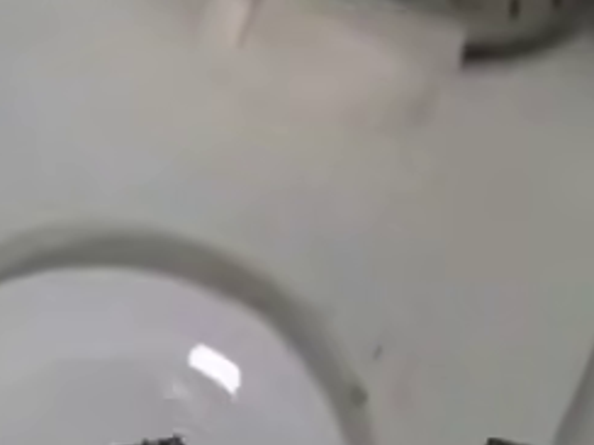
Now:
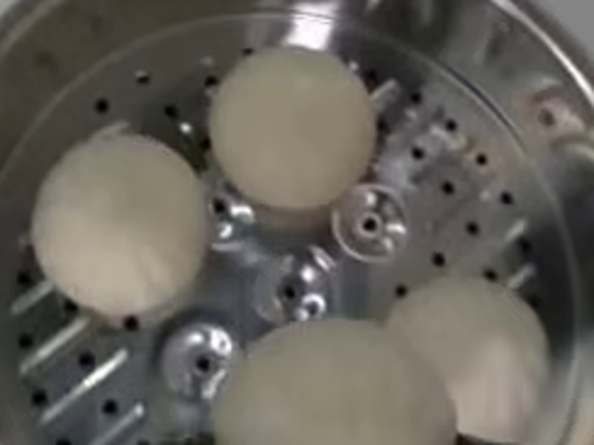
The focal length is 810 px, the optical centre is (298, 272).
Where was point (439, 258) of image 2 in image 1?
out of view
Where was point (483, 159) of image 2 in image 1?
out of view
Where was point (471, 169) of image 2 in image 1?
out of view
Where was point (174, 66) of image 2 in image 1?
out of view
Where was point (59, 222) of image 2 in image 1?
out of view
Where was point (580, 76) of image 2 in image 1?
out of view
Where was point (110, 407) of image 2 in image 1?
out of view
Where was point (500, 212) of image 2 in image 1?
out of view
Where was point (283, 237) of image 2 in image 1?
out of view
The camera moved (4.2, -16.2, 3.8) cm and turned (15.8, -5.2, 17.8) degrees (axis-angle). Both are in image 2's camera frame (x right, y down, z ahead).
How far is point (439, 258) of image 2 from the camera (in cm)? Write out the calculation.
Same point in image 1: out of view, so can't triangulate
Depth ~ 39.2 cm
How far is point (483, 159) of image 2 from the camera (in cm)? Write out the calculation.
Same point in image 1: out of view, so can't triangulate
Depth ~ 40.4 cm
